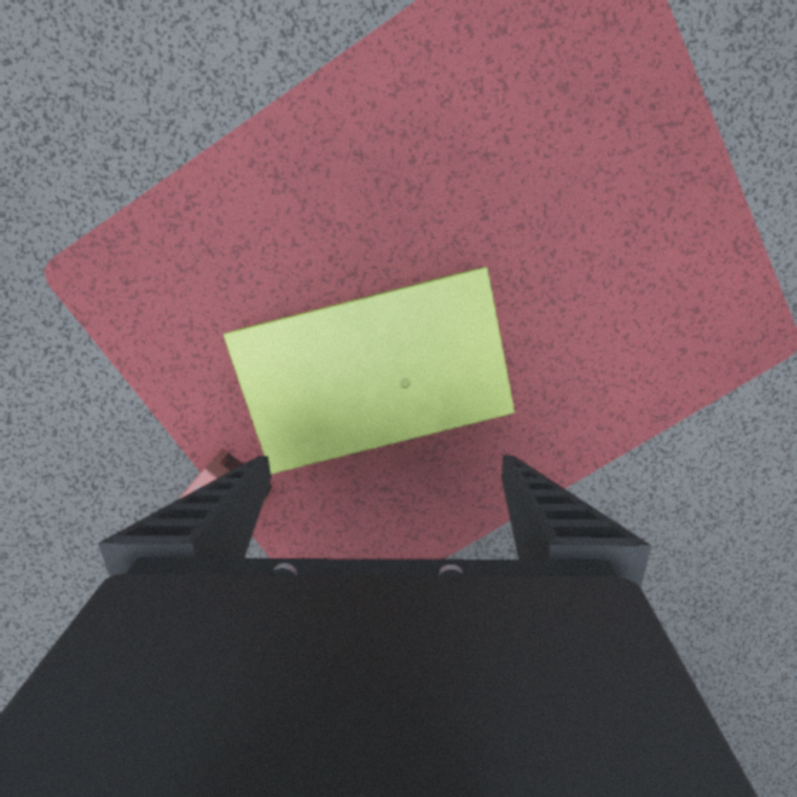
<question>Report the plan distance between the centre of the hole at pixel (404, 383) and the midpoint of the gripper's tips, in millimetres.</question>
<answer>Roughly 15 millimetres</answer>
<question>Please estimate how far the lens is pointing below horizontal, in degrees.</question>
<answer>Roughly 76 degrees</answer>
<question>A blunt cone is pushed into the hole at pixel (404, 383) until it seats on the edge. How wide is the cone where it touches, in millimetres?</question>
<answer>Roughly 5 millimetres</answer>
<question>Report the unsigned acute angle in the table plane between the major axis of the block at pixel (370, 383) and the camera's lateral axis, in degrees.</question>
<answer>Roughly 14 degrees</answer>
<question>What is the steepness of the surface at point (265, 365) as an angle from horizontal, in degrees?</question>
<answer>Roughly 0 degrees</answer>
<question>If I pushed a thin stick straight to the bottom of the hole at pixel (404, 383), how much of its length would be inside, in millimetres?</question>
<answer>Roughly 3 millimetres</answer>
